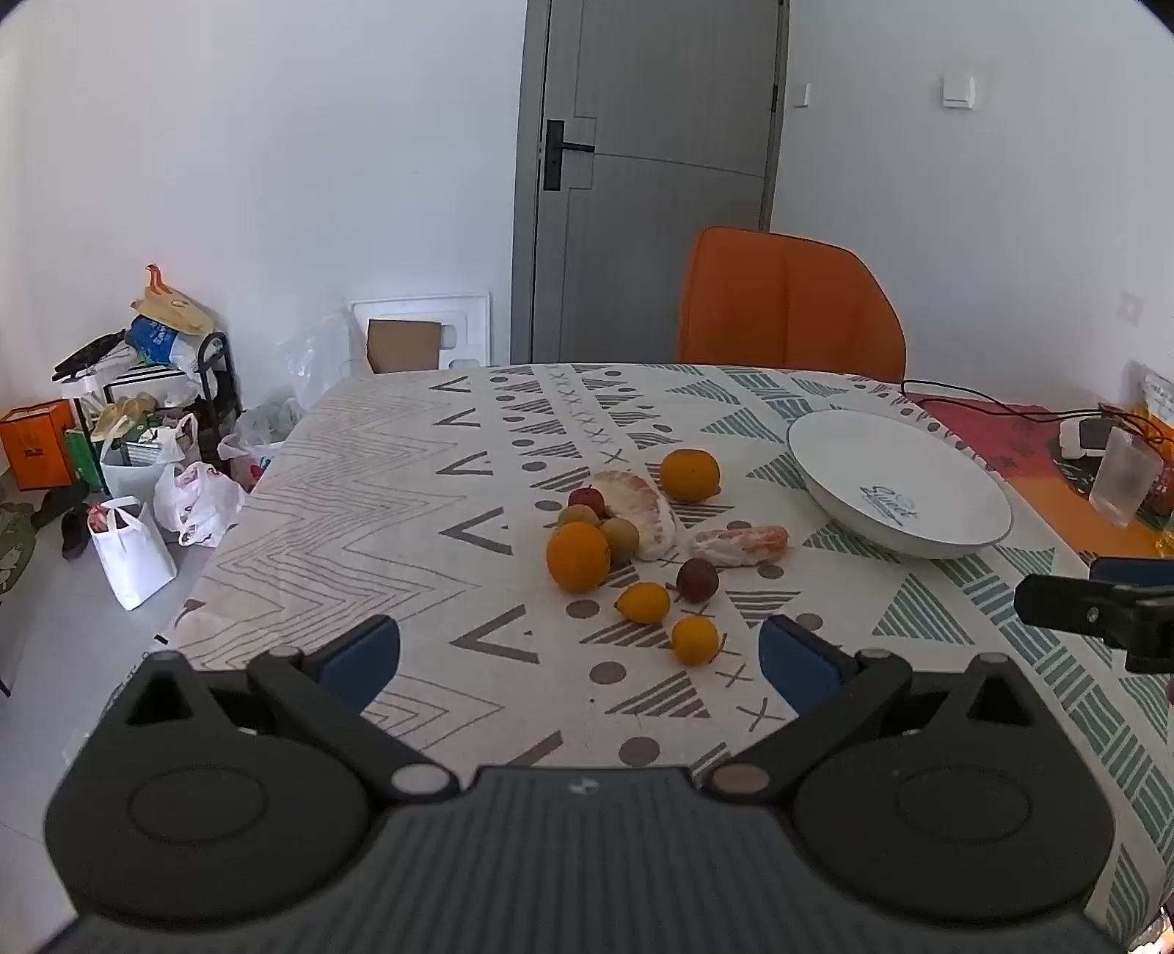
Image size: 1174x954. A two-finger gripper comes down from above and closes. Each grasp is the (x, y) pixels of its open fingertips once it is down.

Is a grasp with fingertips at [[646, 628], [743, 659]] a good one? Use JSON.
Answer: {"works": true}

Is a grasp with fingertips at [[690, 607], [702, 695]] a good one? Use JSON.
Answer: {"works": true}

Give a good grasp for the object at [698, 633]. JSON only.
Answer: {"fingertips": [[646, 647], [737, 648]]}

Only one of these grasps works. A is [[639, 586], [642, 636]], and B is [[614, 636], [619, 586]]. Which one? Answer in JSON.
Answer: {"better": "A", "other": "slips"}

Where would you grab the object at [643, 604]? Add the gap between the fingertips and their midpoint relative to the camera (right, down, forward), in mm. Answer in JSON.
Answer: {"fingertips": [[633, 575], [635, 648]], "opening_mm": 55, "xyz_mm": [28, 64, 291]}

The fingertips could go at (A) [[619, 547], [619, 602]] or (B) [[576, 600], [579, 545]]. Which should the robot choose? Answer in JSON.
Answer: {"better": "B", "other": "slips"}

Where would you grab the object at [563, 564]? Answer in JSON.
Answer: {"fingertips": [[526, 565], [626, 573]]}

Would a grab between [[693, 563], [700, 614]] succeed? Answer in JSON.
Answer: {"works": true}

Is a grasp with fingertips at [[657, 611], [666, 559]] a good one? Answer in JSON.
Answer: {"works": false, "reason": "slips"}

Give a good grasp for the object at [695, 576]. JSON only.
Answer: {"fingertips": [[635, 585], [751, 587]]}

